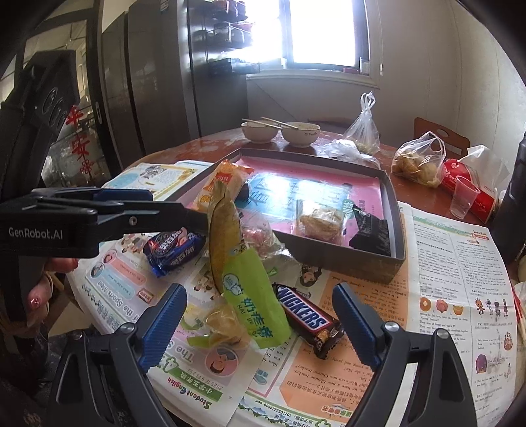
How wide is the green packet where the fingers would close on it? Tell me briefly.
Answer: Best guess: 3.3 centimetres.
What is the depth value of the blue Oreo pack at pixel (167, 251)? Answer in a sentence.
Answer: Its depth is about 20.6 centimetres.
